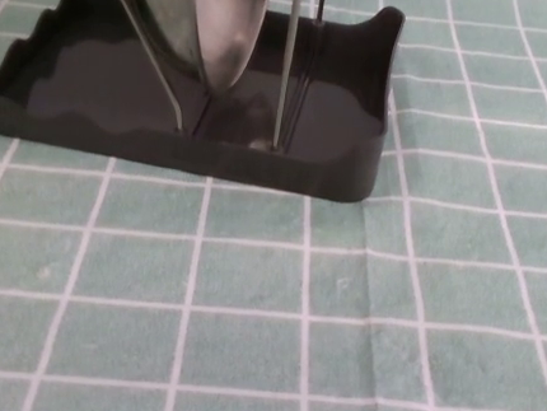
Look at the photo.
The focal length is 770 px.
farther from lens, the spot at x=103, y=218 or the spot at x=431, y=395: spot at x=103, y=218
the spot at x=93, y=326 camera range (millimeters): 312
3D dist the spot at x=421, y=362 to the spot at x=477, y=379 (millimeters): 23
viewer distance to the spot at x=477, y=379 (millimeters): 310
